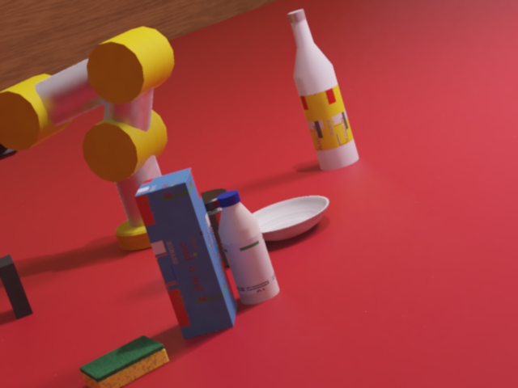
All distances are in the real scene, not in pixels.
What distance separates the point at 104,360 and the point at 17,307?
0.399 meters

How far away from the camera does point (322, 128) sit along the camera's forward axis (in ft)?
6.366

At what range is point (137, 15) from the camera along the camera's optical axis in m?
5.445

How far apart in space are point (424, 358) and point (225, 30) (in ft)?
13.744

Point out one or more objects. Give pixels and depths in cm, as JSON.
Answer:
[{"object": "sponge", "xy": [125, 364], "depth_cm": 127.3}, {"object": "box", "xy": [187, 253], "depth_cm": 132.7}]

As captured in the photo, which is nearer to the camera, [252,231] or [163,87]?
[252,231]

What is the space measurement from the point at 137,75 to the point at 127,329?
0.463 m

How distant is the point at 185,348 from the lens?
133.1cm

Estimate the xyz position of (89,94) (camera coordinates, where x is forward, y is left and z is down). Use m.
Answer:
(1.771, 0.289, -0.169)

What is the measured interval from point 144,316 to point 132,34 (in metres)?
0.526

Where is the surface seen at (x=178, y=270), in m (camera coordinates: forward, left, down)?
(1.334, 0.104, 0.098)

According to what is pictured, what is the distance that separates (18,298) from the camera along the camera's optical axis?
5.427 feet

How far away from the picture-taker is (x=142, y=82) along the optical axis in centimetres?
172.0

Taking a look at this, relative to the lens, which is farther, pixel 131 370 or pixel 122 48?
pixel 122 48

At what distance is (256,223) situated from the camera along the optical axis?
4.593 feet

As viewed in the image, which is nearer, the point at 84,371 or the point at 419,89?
the point at 84,371

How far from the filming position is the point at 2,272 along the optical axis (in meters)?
1.640

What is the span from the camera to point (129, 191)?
1826mm
